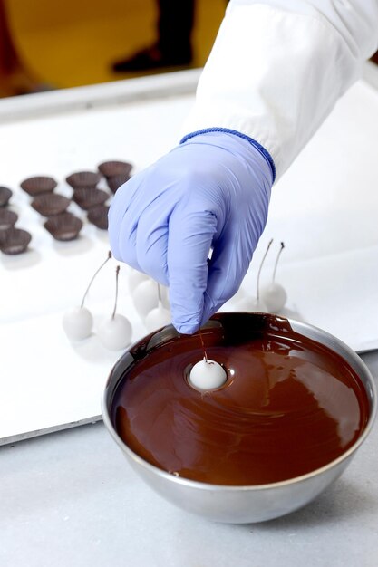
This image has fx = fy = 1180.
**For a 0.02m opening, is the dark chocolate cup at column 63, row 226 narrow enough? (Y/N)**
N

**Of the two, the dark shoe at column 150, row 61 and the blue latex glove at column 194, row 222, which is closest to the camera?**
The blue latex glove

